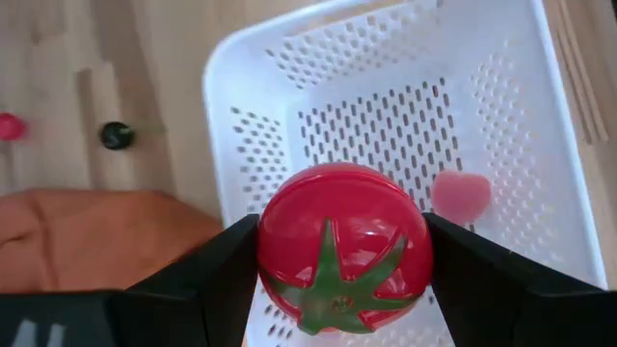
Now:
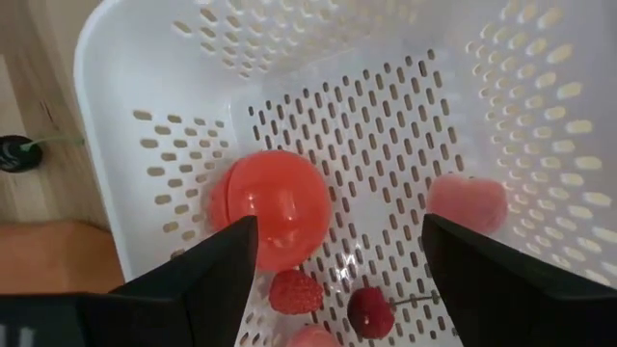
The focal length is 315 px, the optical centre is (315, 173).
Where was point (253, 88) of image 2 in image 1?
[303, 97]
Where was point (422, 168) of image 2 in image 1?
[430, 166]
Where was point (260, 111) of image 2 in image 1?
[308, 115]
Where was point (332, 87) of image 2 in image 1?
[364, 100]
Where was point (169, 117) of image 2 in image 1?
[249, 113]
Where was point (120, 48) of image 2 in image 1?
[231, 65]
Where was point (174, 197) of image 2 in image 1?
[250, 169]
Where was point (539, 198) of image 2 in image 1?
[514, 190]
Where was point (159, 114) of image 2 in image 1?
[244, 110]
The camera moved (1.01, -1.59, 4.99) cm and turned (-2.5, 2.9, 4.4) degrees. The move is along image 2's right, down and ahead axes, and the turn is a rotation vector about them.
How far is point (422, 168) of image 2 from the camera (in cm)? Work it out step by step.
Match in image 1: (430, 166)
Lens distortion: small
Without the rotation = (430, 166) rotated by (2.5, -2.9, -4.4) degrees = (411, 144)
Parallax in y = 144 − 168 = -24 px
Pixels from centre = 144 − 173 = -29 px
Depth = (focal length × move down − pixels from centre × move ahead) / parallax = (315 × (-1.59) − (-29) × 4.99) / (-24) = (-500.85 − (-144.71)) / (-24) = -356.14 / (-24) = 14.8 cm
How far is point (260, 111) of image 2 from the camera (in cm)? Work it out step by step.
Match in image 1: (308, 115)
Lens distortion: small
Without the rotation = (308, 115) rotated by (2.5, -2.9, -4.4) degrees = (287, 102)
Parallax in x = 287 − 260 = 27 px
Pixels from centre = 287 − 315 = -28 px
Depth = (focal length × move right − pixels from centre × move ahead) / parallax = (315 × 1.01 − (-28) × 4.99) / 27 = (318.15 − (-139.72)) / 27 = 457.87 / 27 = 17.0 cm
